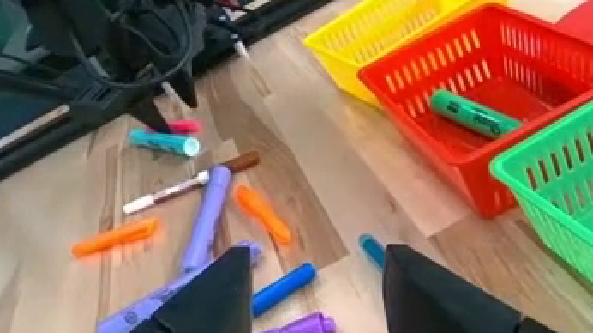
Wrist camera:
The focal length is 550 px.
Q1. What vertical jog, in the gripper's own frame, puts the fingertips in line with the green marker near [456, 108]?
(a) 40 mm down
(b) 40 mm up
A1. (a)

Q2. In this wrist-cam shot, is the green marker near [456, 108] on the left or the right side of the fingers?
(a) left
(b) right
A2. (b)

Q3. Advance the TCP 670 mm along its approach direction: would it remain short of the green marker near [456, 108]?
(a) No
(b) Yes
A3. (a)

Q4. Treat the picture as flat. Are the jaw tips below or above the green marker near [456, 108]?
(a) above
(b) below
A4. (b)

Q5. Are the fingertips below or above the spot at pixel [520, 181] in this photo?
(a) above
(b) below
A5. (b)

